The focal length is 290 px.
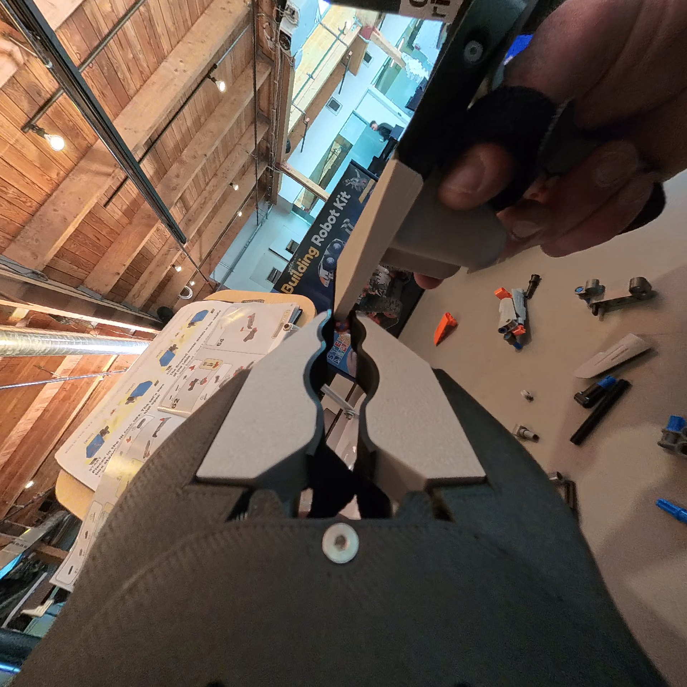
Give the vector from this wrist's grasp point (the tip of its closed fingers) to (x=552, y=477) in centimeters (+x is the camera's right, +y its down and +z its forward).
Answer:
(12.5, 9.6, 2.1)

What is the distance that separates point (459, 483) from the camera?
0.06m

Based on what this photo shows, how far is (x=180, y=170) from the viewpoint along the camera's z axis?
4264 mm

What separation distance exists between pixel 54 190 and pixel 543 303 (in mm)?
4274

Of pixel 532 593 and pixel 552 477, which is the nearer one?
pixel 532 593

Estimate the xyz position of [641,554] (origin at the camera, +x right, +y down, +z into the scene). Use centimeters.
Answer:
(13.4, 9.5, 13.0)

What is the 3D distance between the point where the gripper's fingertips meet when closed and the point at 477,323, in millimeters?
236

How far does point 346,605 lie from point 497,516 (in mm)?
33

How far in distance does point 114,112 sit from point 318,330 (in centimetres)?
442.7

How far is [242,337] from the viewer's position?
1.284ft

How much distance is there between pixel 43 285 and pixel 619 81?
12.705 feet

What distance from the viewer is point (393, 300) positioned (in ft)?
1.66

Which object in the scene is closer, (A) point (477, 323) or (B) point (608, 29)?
(B) point (608, 29)

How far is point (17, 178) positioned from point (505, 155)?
4.00 m

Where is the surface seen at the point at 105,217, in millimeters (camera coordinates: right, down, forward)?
(-2996, -1585, 3632)

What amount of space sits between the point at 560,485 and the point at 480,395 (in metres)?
0.10

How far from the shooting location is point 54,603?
11.109 feet

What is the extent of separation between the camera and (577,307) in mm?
228

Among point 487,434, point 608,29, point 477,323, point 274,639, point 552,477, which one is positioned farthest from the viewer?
point 477,323

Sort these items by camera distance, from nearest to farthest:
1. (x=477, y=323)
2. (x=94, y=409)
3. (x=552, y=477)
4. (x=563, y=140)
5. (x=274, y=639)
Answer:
(x=274, y=639) < (x=563, y=140) < (x=552, y=477) < (x=477, y=323) < (x=94, y=409)

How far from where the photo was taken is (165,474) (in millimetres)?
64

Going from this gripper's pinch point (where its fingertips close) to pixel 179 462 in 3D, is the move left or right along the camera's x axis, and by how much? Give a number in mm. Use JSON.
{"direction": "left", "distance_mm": 38}

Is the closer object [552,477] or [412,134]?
[412,134]

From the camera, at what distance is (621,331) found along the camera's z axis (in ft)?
0.62

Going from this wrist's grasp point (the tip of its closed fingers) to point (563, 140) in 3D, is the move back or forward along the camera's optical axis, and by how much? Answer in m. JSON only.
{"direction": "back", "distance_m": 0.035}

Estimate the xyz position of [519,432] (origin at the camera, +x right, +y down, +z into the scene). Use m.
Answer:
(0.125, 0.064, 0.206)

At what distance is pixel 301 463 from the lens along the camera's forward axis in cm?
6.8
